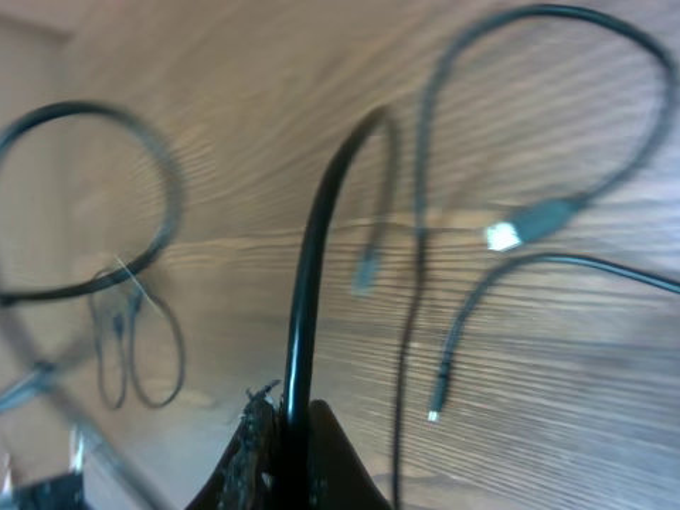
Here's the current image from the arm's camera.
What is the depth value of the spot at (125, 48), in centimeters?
59.5 centimeters
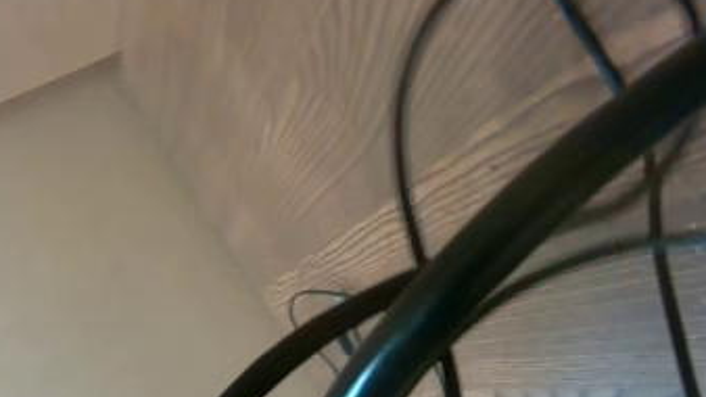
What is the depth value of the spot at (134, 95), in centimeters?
95.6 centimeters
